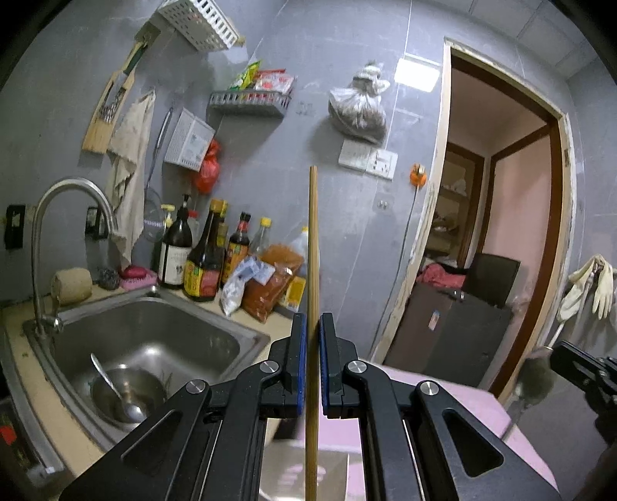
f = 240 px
Query: How far into the scene is the spot at pixel (344, 264), counting from the camera? (in metres)
Result: 0.704
Query: What's the camera's distance to the spot at pixel (116, 205)? (in metres)
Result: 0.402
Query: What's the camera's distance to the spot at pixel (278, 232)? (in metres)
Result: 0.725
